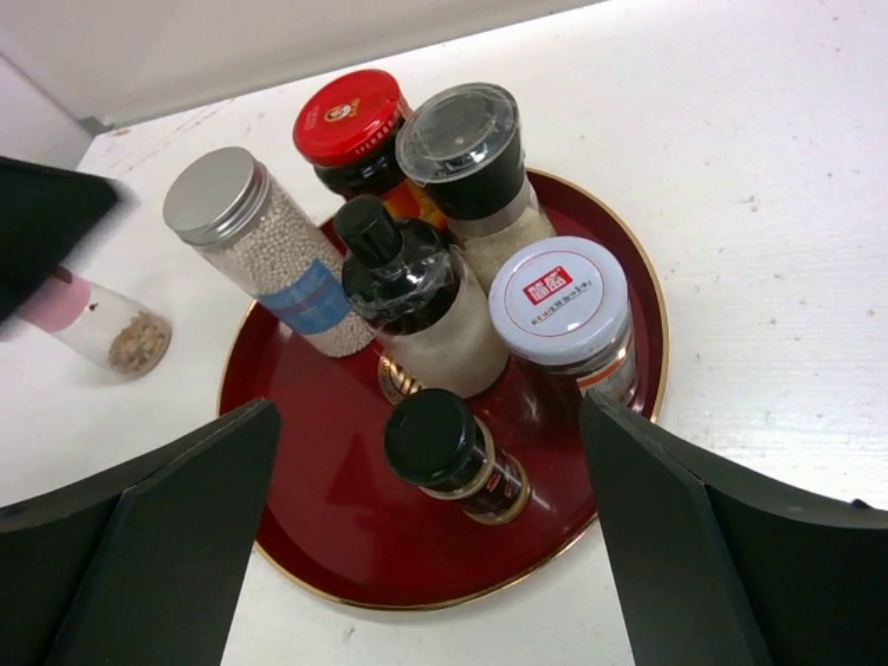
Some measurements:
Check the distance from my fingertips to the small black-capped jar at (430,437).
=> ~7.3 cm.
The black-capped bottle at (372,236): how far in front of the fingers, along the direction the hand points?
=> ~10.5 cm.
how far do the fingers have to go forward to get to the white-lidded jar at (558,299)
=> ~8.6 cm.
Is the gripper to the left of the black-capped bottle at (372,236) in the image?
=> No.
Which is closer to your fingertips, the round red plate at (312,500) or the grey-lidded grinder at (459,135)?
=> The grey-lidded grinder.
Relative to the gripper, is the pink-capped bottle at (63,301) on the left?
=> Yes.
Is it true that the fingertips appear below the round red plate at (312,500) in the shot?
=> No.
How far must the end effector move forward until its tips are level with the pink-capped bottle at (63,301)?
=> ~19.8 cm.
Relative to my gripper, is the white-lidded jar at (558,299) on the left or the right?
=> Right.
